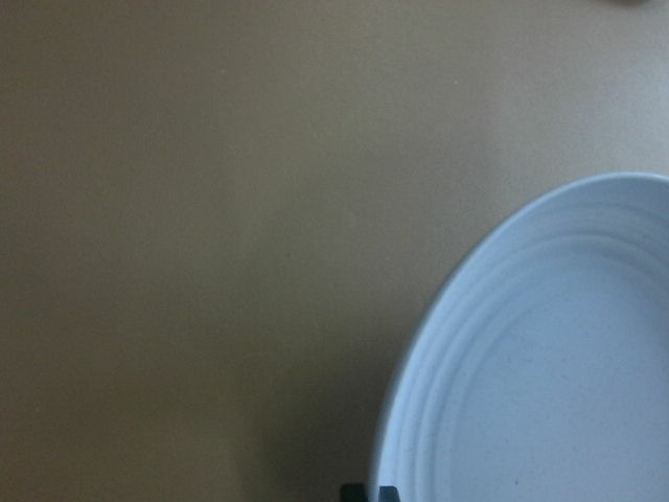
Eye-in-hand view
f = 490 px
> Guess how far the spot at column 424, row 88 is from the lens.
~9.9 inches
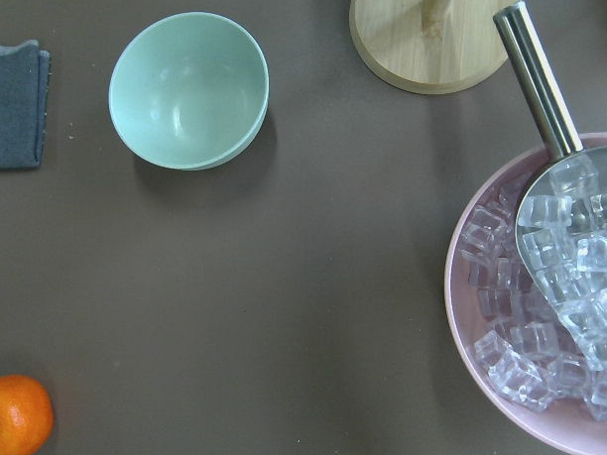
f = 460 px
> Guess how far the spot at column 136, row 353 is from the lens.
~15.9 inches
